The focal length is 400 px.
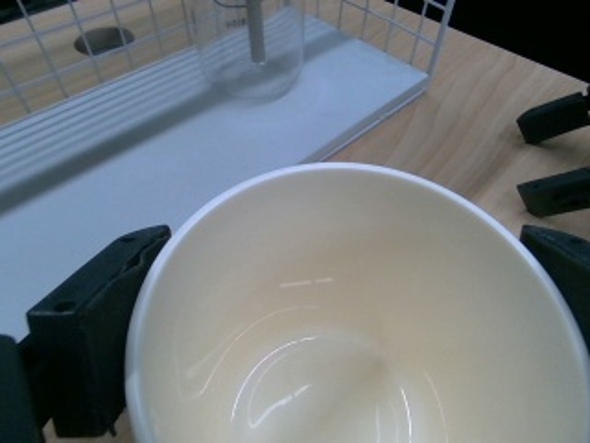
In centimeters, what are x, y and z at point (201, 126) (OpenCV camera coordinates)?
(-6.0, -6.2, 26.0)

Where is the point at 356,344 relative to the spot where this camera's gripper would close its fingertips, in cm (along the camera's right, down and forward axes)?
(0.7, 3.0, 0.9)

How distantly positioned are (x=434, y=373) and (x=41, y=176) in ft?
0.756

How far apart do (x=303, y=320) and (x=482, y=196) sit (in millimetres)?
181

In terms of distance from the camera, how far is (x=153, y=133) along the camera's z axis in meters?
0.254

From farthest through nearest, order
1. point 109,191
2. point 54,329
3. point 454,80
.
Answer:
point 454,80
point 109,191
point 54,329

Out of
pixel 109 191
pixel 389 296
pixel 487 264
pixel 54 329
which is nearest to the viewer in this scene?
pixel 54 329

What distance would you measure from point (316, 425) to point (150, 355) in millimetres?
55

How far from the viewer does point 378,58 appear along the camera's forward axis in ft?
1.042

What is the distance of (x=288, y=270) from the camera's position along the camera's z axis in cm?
10.9

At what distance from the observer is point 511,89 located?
1.065 feet

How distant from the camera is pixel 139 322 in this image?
74 millimetres

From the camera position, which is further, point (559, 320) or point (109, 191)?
point (109, 191)

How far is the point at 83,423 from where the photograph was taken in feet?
0.226

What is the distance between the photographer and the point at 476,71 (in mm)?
341

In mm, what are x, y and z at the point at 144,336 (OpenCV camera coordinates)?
(-28, 21, 74)

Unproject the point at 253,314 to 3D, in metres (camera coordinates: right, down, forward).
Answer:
(-0.011, 0.025, 0.109)

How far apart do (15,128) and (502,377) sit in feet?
0.961

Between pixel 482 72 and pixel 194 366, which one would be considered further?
pixel 482 72

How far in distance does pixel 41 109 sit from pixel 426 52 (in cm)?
31.0

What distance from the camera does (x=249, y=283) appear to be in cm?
10.2

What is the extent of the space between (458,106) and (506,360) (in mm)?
266

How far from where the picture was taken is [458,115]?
302 mm

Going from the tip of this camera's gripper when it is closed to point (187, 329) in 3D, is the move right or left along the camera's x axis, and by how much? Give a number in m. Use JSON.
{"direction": "left", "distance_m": 0.035}

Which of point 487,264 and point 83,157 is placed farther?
point 83,157

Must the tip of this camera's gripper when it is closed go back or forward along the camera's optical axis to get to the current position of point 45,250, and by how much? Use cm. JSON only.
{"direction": "forward", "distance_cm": 8.8}

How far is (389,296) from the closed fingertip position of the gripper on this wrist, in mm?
21
